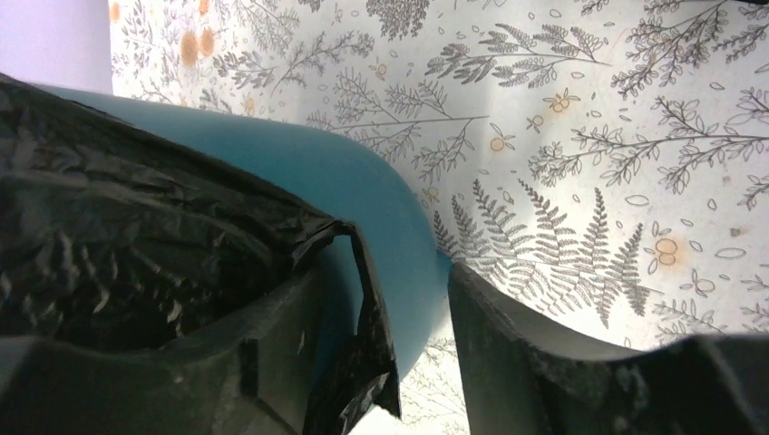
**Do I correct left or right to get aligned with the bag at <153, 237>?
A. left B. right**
A

